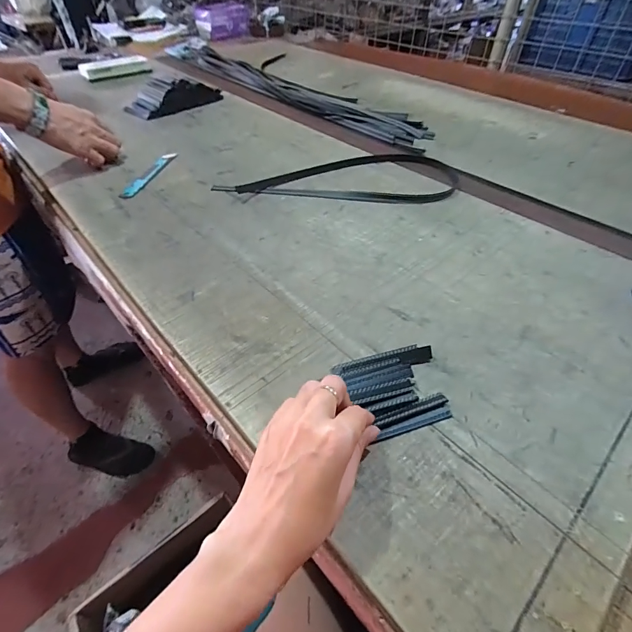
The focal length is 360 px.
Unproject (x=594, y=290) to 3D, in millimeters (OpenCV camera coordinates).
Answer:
(338, -31, 435)

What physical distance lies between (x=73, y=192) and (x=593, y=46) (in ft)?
7.752

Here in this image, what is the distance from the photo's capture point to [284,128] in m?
0.790

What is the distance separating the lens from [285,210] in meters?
0.553

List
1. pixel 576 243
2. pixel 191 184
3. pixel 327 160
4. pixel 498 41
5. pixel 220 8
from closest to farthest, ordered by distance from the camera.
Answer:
pixel 576 243
pixel 191 184
pixel 327 160
pixel 498 41
pixel 220 8

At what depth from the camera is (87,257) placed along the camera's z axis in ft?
1.754

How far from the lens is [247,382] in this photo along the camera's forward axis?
1.115 feet

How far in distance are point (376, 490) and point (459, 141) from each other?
2.434 feet

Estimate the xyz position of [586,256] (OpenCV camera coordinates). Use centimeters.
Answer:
(36.4, -8.0, 48.2)

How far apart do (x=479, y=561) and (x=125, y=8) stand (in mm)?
2454

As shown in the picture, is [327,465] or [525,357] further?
[525,357]

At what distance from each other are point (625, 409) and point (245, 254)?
1.432 ft

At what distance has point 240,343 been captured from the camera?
37.2 centimetres

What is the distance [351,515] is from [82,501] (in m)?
1.121

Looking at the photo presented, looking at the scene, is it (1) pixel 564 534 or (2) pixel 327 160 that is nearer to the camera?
(1) pixel 564 534

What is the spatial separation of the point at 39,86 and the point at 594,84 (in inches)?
93.12

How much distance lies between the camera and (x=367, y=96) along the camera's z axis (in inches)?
37.90

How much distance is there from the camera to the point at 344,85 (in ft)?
3.359

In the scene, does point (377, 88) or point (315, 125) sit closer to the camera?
point (315, 125)

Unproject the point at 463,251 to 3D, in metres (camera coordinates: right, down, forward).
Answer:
(0.200, -0.087, 0.487)

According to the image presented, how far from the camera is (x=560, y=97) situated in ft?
3.531

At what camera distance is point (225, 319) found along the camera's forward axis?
0.395m

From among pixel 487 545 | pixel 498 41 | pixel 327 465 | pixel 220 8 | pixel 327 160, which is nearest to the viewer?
pixel 327 465
